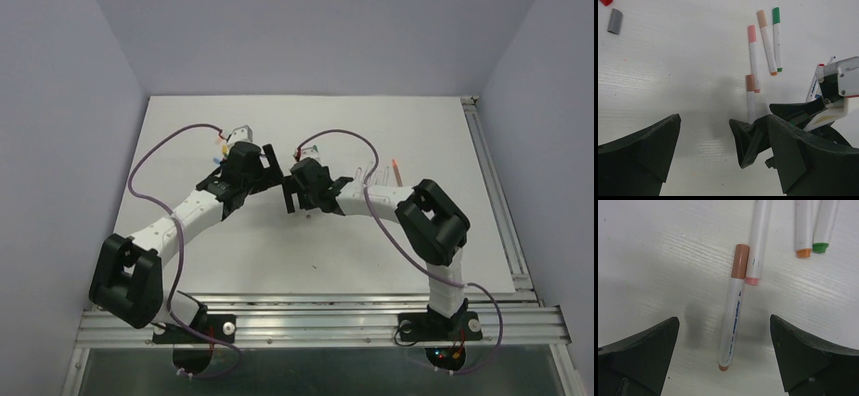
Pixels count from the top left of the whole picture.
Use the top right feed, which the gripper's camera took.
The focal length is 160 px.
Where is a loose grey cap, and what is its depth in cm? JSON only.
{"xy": [615, 21], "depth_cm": 21.2}
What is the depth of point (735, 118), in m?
0.288
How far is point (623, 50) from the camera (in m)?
0.221
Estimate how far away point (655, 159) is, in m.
0.103
